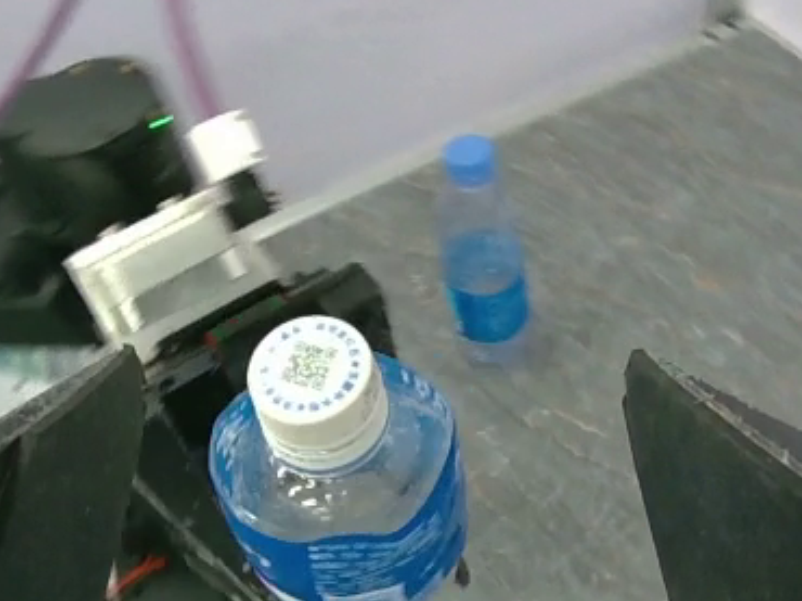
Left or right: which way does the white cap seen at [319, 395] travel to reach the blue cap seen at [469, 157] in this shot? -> right
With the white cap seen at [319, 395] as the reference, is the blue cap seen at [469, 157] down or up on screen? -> up
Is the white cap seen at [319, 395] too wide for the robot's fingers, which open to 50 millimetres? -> no
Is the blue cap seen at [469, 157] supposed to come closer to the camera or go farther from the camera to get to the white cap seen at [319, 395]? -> closer
